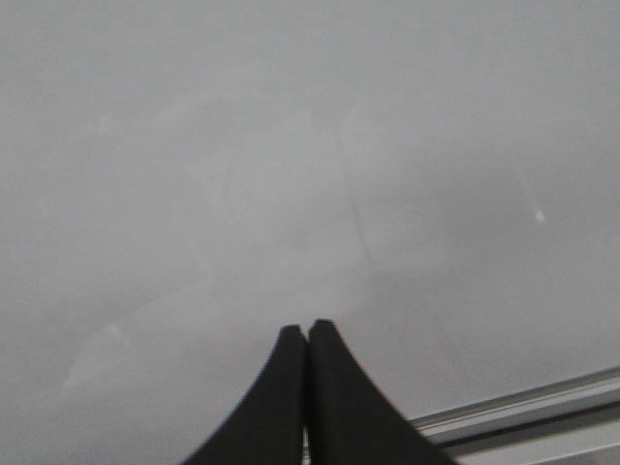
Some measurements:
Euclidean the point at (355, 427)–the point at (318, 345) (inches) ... 1
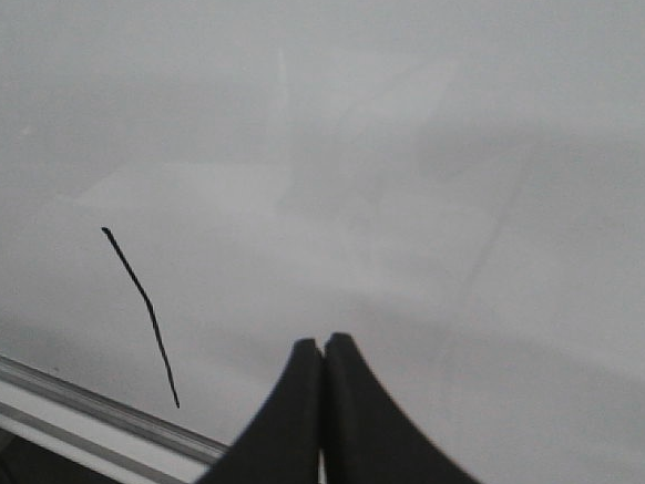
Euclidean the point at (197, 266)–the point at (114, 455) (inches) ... 6
